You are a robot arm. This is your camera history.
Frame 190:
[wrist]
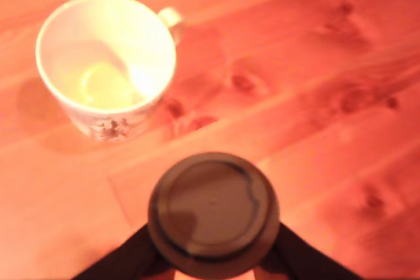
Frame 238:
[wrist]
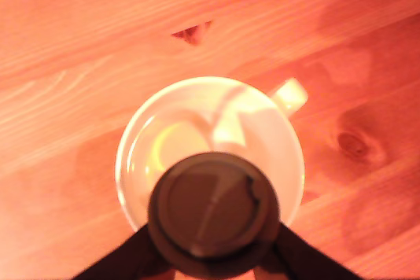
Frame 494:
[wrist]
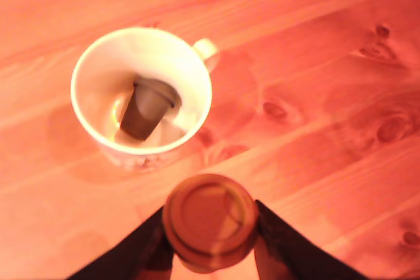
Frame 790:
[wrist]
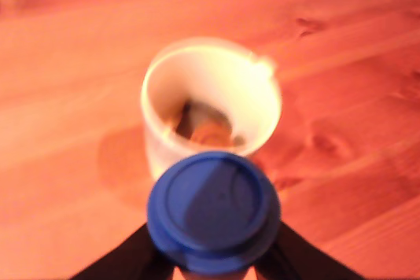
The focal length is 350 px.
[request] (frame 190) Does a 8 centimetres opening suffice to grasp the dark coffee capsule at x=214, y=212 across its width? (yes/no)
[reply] Yes.
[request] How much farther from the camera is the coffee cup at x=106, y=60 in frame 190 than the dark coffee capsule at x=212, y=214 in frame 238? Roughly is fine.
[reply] 19 centimetres.
